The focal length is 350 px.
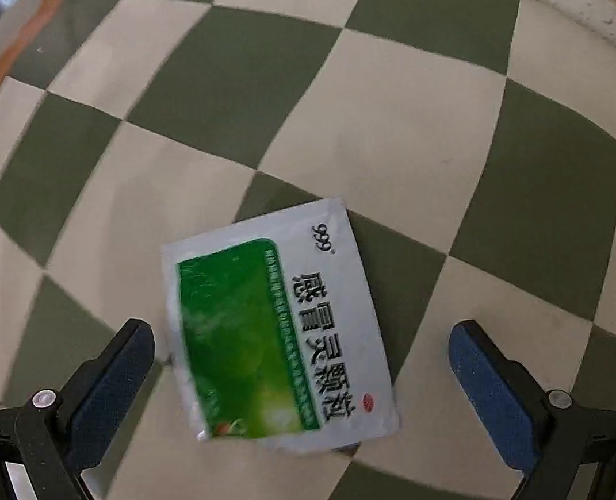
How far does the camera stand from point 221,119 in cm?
13.8

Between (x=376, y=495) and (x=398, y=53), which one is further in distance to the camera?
(x=398, y=53)

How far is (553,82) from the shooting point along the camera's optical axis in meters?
0.12

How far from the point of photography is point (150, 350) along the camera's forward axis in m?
0.11

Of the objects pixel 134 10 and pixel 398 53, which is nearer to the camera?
pixel 398 53

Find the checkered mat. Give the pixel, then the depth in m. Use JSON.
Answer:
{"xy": [245, 89], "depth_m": 0.138}

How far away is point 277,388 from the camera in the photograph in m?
0.12

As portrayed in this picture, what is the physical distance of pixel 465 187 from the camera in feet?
0.40

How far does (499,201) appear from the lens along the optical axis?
0.12 meters

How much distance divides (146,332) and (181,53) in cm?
13.0

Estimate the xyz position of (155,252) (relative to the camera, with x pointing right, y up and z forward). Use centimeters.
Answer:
(-5.8, -0.2, 12.9)

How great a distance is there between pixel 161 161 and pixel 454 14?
0.15 m

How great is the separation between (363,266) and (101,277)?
10.3 centimetres

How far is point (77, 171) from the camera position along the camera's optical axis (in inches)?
5.55

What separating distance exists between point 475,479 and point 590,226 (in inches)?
4.42

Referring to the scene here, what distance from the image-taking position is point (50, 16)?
0.547 feet

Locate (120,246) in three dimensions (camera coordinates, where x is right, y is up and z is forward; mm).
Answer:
(-76, 0, 131)

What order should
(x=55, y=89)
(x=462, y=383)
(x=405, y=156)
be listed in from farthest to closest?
(x=55, y=89) > (x=405, y=156) > (x=462, y=383)
